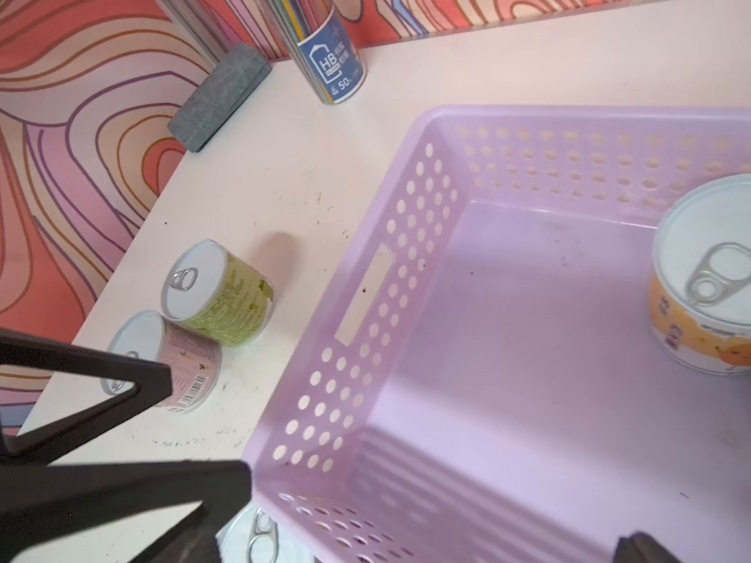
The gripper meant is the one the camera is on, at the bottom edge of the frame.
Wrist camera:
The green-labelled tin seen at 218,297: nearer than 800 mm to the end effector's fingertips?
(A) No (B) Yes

B

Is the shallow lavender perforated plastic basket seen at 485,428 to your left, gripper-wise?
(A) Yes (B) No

B

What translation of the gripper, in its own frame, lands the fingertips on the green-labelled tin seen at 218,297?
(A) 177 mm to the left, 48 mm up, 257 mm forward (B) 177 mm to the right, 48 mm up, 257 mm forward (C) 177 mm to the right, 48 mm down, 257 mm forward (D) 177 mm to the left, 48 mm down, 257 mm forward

D

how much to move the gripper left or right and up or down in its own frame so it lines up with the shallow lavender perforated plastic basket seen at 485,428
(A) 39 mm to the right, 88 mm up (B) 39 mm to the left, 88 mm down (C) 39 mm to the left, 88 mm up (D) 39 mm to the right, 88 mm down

D

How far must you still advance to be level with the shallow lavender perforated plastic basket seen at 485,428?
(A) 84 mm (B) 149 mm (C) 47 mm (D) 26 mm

B

